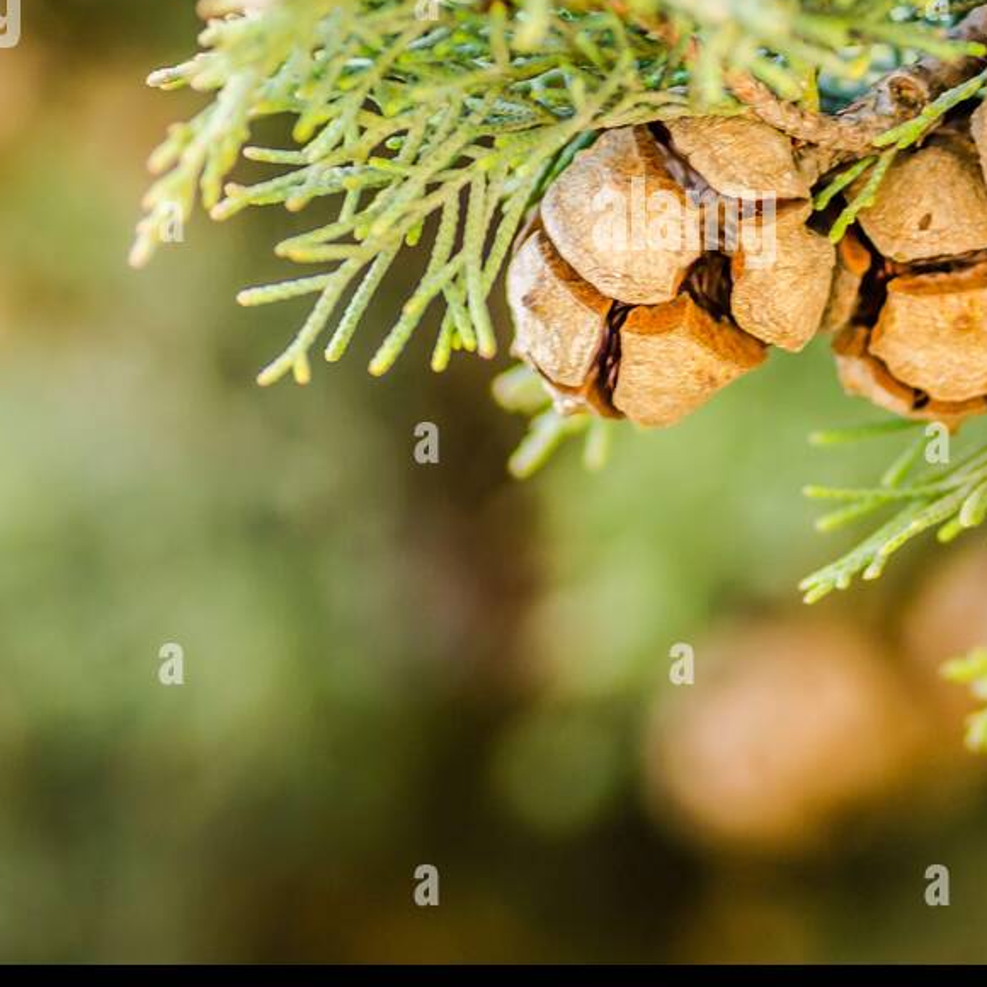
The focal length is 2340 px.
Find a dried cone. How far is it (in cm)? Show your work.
Pixel: (669, 268)
Edge pixels: (535, 366), (814, 160)
Apparent span = √((814 − 535)² + (366 − 160)²) = 347 px
Real span ≈ 3.0 cm
Distance from the camera = focal length × real span ÷ apparent span = 2340 × 3.0 ÷ 347 = 20.2 cm
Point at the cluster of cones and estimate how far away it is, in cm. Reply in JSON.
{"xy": [940, 210], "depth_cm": 20.7}
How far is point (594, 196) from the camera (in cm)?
20.1
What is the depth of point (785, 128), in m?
0.203
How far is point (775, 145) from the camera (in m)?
0.202
